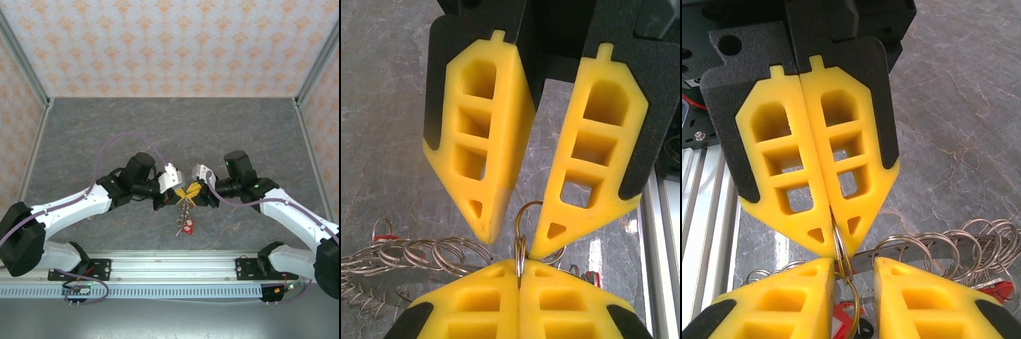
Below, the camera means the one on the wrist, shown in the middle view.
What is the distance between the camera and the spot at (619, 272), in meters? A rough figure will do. The camera is 0.25 m from the spot at (619, 272).
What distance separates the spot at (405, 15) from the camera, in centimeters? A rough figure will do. The depth is 42 cm.
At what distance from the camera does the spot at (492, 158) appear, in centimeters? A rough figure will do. Maybe 8 cm.
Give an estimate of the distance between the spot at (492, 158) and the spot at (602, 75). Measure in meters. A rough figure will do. About 0.04 m apart.
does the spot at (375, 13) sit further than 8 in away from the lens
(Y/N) Y
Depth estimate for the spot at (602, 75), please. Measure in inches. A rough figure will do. I'd say 3 in.
